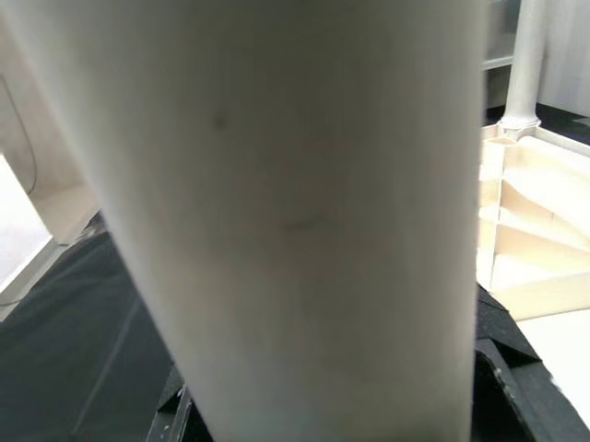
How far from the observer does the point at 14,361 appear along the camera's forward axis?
0.23 metres

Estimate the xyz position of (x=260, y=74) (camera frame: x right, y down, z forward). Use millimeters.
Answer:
(-4, -15, 39)

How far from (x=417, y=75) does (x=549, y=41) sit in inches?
27.37

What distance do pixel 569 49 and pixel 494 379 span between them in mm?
659

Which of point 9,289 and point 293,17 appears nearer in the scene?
point 293,17

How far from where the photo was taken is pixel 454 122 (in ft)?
0.15

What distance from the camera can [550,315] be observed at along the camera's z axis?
0.872 ft

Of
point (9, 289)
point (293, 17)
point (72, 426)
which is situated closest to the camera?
point (293, 17)

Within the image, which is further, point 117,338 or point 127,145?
point 117,338

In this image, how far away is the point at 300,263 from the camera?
0.158ft

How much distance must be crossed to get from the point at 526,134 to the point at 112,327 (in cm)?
66.6

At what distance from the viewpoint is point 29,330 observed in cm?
25.5

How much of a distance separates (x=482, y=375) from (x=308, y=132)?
2.06 inches

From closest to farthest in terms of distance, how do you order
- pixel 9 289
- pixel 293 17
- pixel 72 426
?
pixel 293 17
pixel 72 426
pixel 9 289

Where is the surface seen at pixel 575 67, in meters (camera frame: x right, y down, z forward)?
(0.403, -0.214, 0.529)

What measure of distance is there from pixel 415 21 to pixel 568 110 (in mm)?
659

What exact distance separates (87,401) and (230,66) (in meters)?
0.24

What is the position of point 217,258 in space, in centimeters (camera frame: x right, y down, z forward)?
(-1.0, 0.5, 4.9)

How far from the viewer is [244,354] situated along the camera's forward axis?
0.06m

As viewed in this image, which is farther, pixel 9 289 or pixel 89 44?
pixel 9 289

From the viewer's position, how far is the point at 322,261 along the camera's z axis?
0.159ft

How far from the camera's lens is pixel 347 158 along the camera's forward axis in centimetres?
4.4

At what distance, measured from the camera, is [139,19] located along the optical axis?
0.04m
